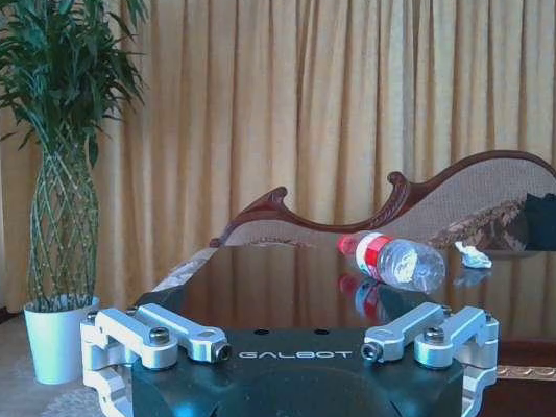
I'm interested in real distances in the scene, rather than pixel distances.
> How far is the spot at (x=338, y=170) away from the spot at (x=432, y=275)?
202cm.
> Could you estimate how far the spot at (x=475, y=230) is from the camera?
171cm.
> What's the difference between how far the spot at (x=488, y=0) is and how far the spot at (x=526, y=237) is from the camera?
75cm.
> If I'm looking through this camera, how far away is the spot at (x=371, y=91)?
241cm.
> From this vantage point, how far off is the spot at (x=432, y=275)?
50cm.
